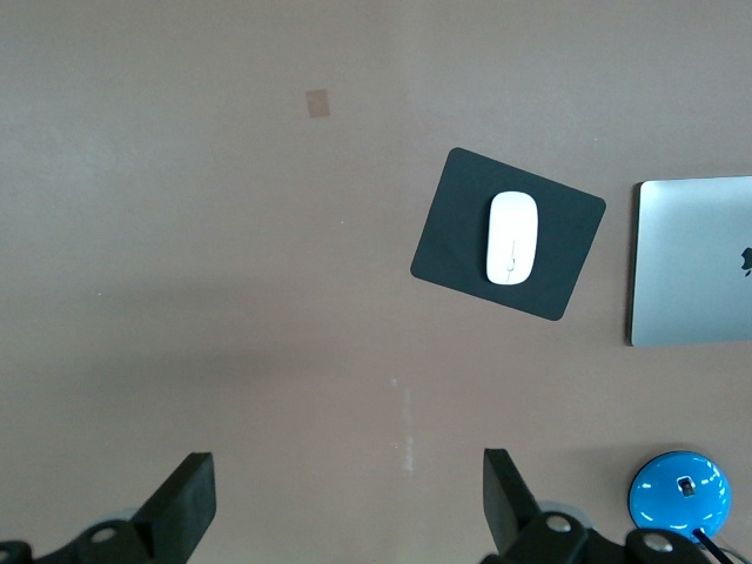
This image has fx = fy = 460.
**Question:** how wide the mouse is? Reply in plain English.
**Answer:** 6.1 cm, roughly.

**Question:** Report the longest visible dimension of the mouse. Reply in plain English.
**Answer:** My estimate is 11.2 cm.

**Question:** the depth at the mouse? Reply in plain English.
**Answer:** It's roughly 55.0 cm from the lens.

